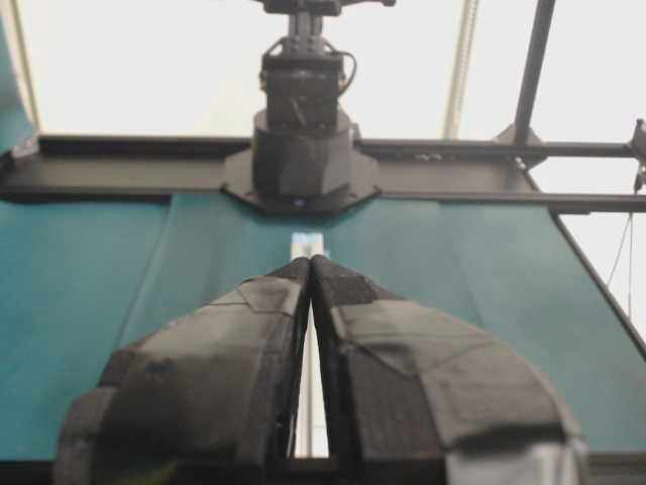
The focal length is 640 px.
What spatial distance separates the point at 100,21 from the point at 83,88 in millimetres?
137

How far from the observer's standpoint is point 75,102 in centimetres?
126.6

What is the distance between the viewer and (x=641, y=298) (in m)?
0.73

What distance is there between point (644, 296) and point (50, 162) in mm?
671

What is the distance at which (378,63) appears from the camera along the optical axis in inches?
49.04

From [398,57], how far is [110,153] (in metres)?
0.73

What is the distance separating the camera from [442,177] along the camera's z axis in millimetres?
653

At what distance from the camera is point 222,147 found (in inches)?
27.11

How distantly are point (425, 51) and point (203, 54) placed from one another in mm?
426

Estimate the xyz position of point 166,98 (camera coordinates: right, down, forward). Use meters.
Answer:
(-0.286, -0.276, 1.265)

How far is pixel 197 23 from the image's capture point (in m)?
1.20

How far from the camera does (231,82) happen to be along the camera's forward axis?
1.25 meters

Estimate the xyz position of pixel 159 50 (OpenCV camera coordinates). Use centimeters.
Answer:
(-28.7, -35.7, 121.6)

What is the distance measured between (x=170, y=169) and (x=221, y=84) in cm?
65.4

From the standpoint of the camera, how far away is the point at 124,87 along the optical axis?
4.107ft

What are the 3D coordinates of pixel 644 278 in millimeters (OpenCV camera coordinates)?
(400, 48, 766)

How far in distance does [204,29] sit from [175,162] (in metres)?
0.63

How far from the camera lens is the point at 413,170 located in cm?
66.4
